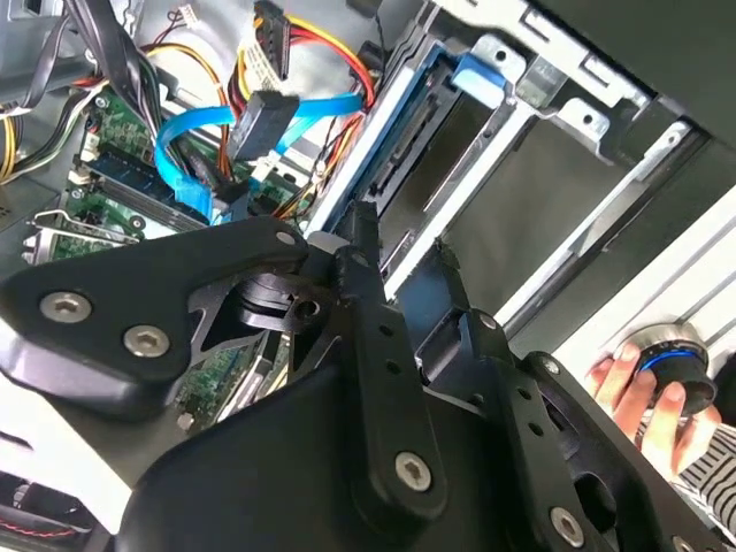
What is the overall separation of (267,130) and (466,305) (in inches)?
3.05

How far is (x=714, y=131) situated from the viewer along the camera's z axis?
0.133 m

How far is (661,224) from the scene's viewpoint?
0.486 ft

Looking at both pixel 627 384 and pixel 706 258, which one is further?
pixel 627 384

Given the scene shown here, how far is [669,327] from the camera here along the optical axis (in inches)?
15.13

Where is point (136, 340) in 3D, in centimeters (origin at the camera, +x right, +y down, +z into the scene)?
(-3.3, 1.0, 6.5)

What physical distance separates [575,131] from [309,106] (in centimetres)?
10.8

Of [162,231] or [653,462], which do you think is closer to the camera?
[162,231]

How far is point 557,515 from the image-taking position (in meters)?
0.066

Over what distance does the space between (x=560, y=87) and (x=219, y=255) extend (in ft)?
0.408

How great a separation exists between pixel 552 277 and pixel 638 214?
0.035 meters

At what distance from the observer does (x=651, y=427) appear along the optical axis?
35.5cm

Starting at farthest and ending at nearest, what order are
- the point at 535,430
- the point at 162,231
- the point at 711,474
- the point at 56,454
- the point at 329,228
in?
the point at 711,474 > the point at 162,231 > the point at 329,228 > the point at 535,430 > the point at 56,454

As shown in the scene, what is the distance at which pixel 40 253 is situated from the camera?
322 mm

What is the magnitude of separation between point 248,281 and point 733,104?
14.3 centimetres

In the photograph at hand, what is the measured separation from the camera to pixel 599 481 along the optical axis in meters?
0.094

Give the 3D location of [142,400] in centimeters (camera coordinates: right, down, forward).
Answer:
(-3.1, 1.8, 6.3)

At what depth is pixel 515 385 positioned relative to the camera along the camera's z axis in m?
0.094

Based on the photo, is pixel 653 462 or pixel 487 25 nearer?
pixel 487 25

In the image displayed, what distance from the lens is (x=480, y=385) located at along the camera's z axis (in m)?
0.098

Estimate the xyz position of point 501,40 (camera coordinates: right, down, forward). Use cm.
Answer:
(4.1, -7.0, 13.6)

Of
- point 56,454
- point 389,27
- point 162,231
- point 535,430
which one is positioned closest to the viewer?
point 56,454

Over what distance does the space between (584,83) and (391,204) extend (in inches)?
2.89
